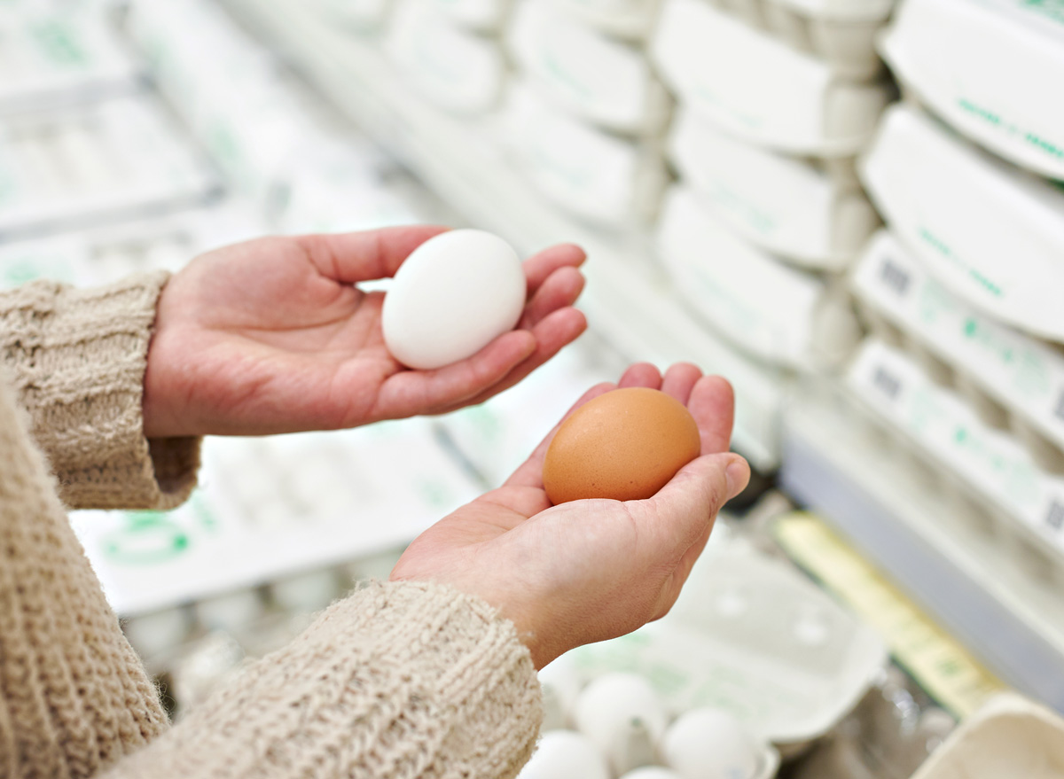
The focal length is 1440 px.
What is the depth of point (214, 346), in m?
0.545
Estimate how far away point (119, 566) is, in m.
0.723
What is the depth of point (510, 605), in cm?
43.8
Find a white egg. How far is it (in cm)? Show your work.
Position in the image: (452, 298)
Opposite edges: (389, 351), (512, 248)
Apparent size = √((512 − 389)² + (351 − 248)²) = 160 px
Actual size ≈ 6.2 cm
Distance from the camera = focal length × actual size / apparent size = 1440 × 6.2 / 160 = 55.8 cm
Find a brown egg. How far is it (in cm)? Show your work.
Position in the image: (621, 447)
Opposite edges: (543, 477), (693, 418)
Apparent size = √((693 − 543)² + (477 − 418)²) = 161 px
Actual size ≈ 5.6 cm
Distance from the camera = focal length × actual size / apparent size = 1440 × 5.6 / 161 = 50.1 cm
